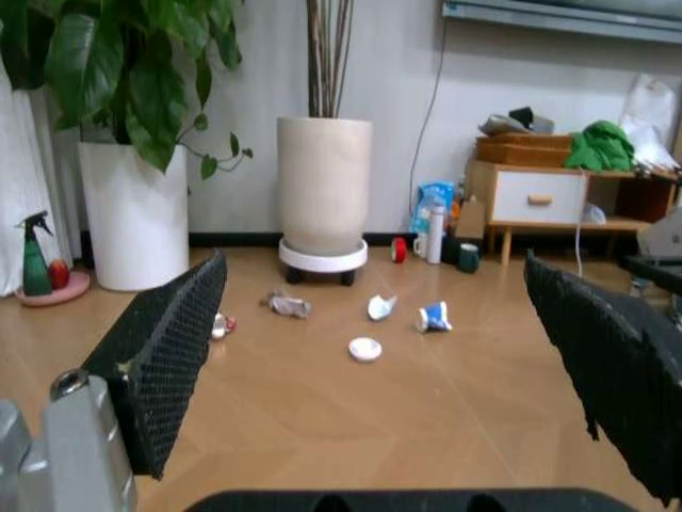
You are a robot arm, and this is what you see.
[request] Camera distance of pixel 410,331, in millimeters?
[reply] Approximately 1118 mm.
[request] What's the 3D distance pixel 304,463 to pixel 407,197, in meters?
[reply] About 1.418 m.
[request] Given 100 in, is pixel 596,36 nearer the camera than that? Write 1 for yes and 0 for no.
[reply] 1
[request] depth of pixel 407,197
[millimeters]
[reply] Looks like 1891 mm.
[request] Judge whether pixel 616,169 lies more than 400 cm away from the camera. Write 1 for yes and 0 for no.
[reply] 0
